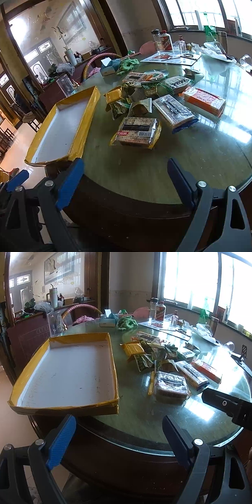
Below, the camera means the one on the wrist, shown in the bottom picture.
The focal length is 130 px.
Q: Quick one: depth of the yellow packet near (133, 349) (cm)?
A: 36.3 centimeters
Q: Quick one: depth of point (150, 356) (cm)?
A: 35.2 centimeters
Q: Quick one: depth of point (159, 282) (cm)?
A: 140.2 centimeters
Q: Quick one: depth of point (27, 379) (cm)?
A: 25.2 centimeters
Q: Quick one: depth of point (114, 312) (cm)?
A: 195.0 centimeters
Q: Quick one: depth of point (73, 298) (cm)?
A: 132.9 centimeters
